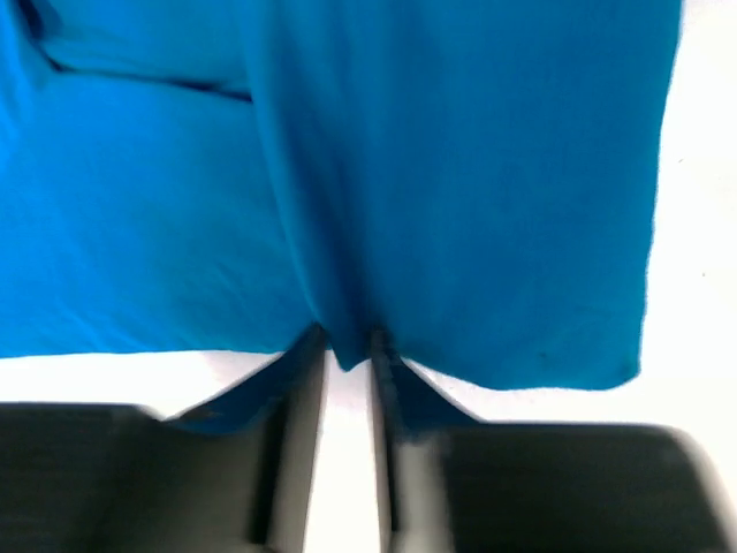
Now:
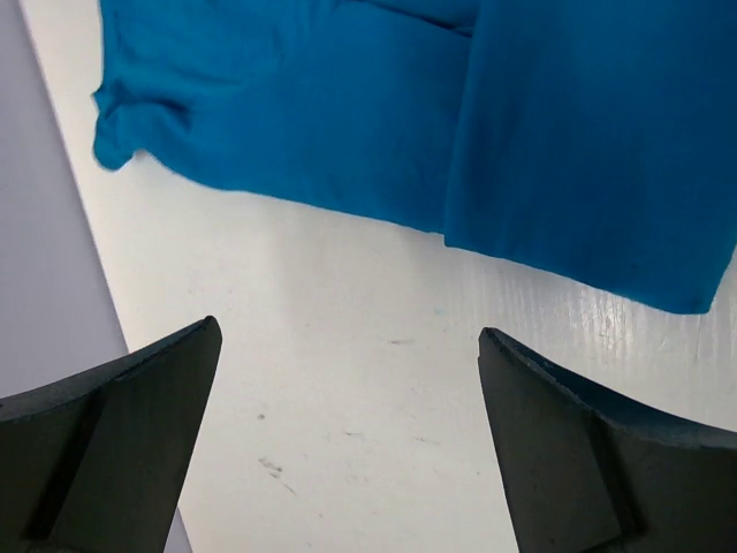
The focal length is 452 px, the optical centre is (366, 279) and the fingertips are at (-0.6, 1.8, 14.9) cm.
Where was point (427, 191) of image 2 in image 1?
[252, 303]
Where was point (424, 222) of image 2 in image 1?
[261, 342]
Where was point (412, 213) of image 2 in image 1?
[242, 335]
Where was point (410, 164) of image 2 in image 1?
[217, 273]
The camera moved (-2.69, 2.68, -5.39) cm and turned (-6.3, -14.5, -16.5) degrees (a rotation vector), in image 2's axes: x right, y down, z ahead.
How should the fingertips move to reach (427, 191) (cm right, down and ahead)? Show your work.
In image 1: (252, 303)
Lens distortion: small
With the camera's turn undone = (252, 303) rotated by (6.3, 14.5, 16.5) degrees = (372, 237)
Disparity in x = 372 - 427 = -55 px
Pixels from centre = 372 - 366 = 6 px
Depth = (focal length × move right - pixels from centre × move ahead) / disparity = (452 × (-2.69) - 6 × (-5.39)) / (-55) = (-1215.88 - (-32.34)) / (-55) = -1183.54 / (-55) = 21.5 cm
Right of the camera = (x - centre x) × depth / focal length = (427 - 366) × 21.5 / 452 = 2.9 cm
Down from the camera = (y - centre y) × depth / focal length = (191 - 279) × 21.5 / 452 = -4.2 cm
From the fingertips = (right, down, depth) - fingertips = (2.9, -4.2, 21.5) - (-0.6, 1.8, 14.9) = (3.5, -6.0, 6.6) cm
Between the fingers? no
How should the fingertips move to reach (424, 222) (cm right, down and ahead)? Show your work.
In image 1: (261, 342)
Lens distortion: small
With the camera's turn undone = (261, 342) rotated by (6.3, 14.5, 16.5) degrees = (370, 276)
Disparity in x = 370 - 424 = -54 px
Pixels from centre = 370 - 366 = 4 px
Depth = (focal length × move right - pixels from centre × move ahead) / disparity = (452 × (-2.69) - 4 × (-5.39)) / (-54) = (-1215.88 - (-21.56)) / (-54) = -1194.32 / (-54) = 22.1 cm
Right of the camera = (x - centre x) × depth / focal length = (424 - 366) × 22.1 / 452 = 2.8 cm
Down from the camera = (y - centre y) × depth / focal length = (222 - 279) × 22.1 / 452 = -2.8 cm
From the fingertips = (right, down, depth) - fingertips = (2.8, -2.8, 22.1) - (-0.6, 1.8, 14.9) = (3.4, -4.6, 7.2) cm
Between the fingers? no
